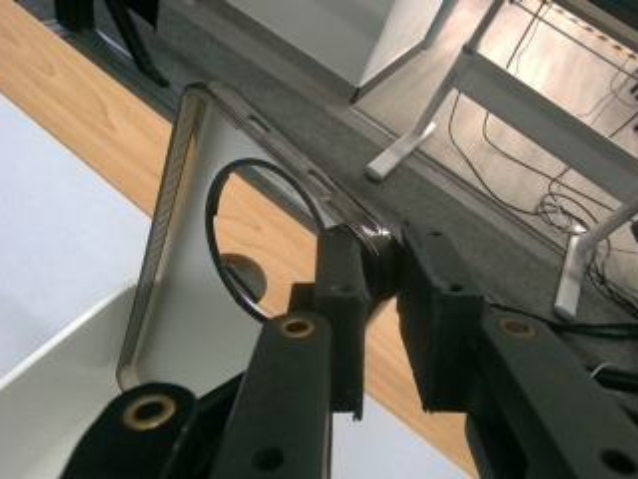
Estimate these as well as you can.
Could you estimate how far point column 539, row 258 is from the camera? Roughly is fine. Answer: 1.5 m
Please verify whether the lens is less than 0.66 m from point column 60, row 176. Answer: yes
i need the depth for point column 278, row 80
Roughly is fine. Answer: 1.6 m
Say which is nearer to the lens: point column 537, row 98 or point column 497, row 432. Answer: point column 497, row 432
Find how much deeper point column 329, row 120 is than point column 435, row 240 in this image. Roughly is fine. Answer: 1.5 m
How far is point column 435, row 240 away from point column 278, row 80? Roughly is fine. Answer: 1.7 m
